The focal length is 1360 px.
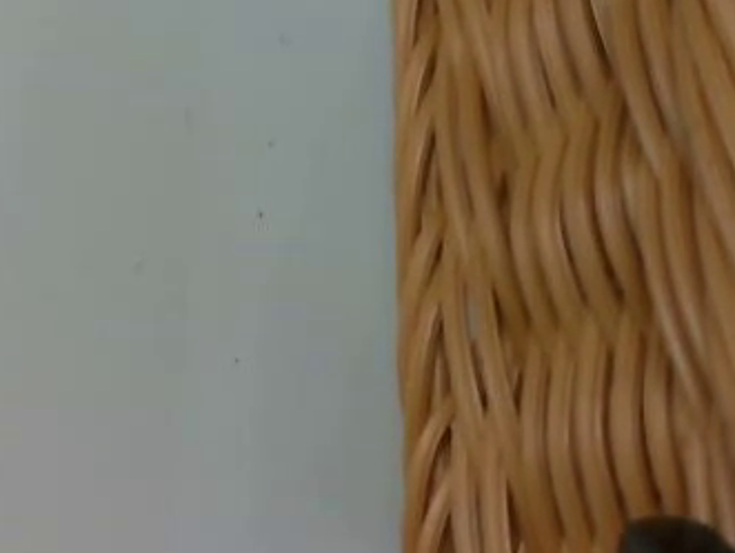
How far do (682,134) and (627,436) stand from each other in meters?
0.030

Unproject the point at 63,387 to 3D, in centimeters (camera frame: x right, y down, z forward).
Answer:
(-6.4, 2.4, 28.5)

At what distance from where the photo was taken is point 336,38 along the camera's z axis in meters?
0.351

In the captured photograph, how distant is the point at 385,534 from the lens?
1.095 ft

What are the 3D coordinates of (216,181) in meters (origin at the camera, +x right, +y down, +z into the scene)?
(-0.036, -0.023, 0.319)

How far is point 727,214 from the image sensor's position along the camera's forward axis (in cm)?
12.4

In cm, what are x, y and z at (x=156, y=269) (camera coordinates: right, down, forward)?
(-4.7, -0.1, 30.4)

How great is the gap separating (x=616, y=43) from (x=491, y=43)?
0.025 meters

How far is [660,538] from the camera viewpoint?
0.371 feet

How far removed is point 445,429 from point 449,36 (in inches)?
1.92

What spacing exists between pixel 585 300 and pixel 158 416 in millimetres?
169

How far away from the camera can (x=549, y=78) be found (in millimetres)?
153

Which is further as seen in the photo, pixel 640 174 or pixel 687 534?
pixel 640 174

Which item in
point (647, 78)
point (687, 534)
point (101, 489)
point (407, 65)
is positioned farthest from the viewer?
point (101, 489)

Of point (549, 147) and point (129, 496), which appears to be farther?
point (129, 496)

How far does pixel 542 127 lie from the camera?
15.4 centimetres

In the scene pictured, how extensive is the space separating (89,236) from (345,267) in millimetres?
72

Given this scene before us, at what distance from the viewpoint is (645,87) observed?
0.137 meters

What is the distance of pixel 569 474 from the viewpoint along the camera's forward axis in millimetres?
146

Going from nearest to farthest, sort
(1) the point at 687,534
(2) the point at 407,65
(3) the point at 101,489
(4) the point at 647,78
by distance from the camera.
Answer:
(1) the point at 687,534 → (4) the point at 647,78 → (2) the point at 407,65 → (3) the point at 101,489

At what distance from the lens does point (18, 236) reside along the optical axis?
28.4 cm

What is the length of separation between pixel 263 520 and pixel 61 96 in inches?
4.18

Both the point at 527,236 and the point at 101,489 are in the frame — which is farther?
the point at 101,489
